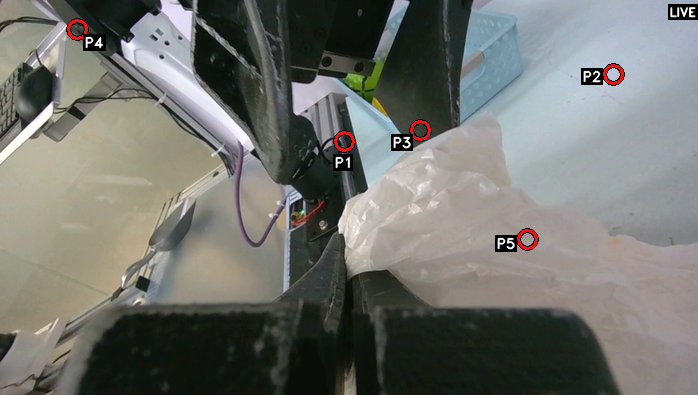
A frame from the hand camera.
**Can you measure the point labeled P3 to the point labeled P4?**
441 mm

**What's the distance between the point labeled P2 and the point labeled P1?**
402 mm

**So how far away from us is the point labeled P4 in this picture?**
395 mm

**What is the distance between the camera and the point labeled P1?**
650 mm

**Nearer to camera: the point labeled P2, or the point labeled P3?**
the point labeled P3

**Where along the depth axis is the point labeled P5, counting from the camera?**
100 mm

